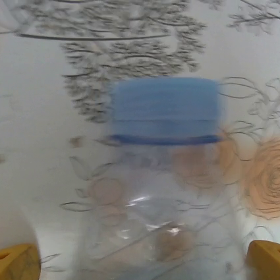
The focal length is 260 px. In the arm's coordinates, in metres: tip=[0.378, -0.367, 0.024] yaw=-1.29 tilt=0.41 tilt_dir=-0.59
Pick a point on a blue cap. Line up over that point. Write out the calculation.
Blue cap: at (165, 111)
Going straight down, the gripper lands at: (131, 238)
Error right in the image ≈ 0.015 m
Error up in the image ≈ 0.051 m
Image right, in the arm's axes = (cos(yaw), sin(yaw)) = (cos(-1.29), sin(-1.29)) = (0.277, -0.961)
Image up, in the arm's axes = (-sin(yaw), cos(yaw)) = (0.961, 0.277)
Move = error right × image right + error up × image up = 0.015 × (0.277, -0.961) + 0.051 × (0.961, 0.277) = (0.053, 0.000) m
Goal = tip + move = (0.378, -0.367) + (0.053, 0.000) = (0.431, -0.367) m
Length of the move = √(0.053² + 0.000²) = 0.053 m
Lined up before moving (within 0.02 m)? 0.053 ≥ 0.02, so no
